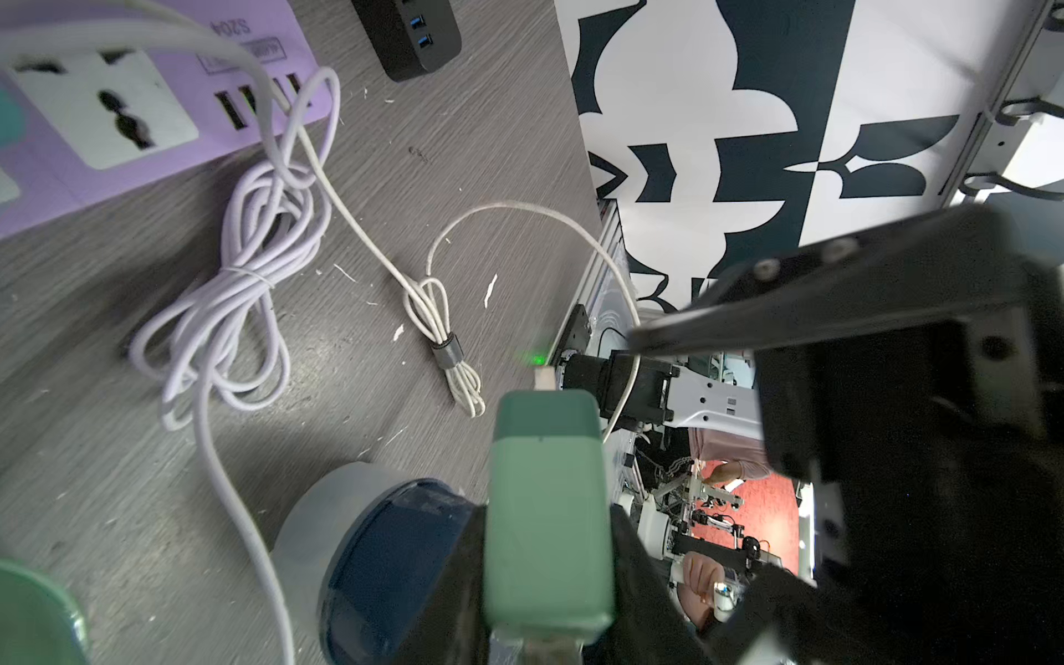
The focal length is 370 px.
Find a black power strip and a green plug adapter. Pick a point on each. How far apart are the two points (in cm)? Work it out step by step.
Black power strip: pixel (412, 29), depth ≈ 21.7 cm
Green plug adapter: pixel (548, 546), depth ≈ 6.7 cm
Gap in the image plane ≈ 21.2 cm
Depth gap = 21.7 − 6.7 = 15.0 cm
Straight-line distance = √(gap in the image plane² + depth gap²) = √(21.2² + 15.0²) = 26.0 cm
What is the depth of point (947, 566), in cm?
9.0
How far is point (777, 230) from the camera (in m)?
0.58
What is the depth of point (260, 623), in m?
0.20
